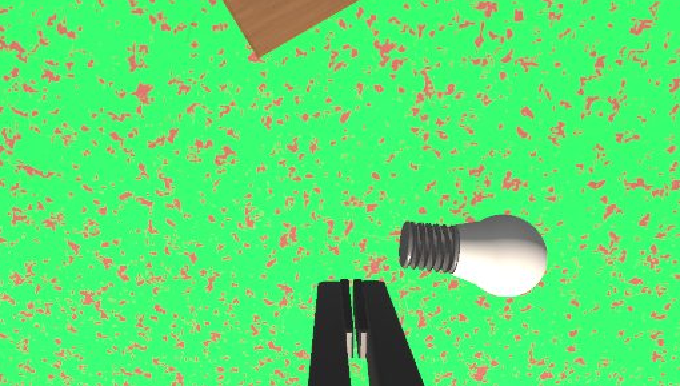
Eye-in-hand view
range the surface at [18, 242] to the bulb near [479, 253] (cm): 13.7
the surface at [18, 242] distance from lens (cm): 18.5
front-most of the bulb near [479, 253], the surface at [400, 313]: bulb near [479, 253]
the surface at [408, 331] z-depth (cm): 20.6
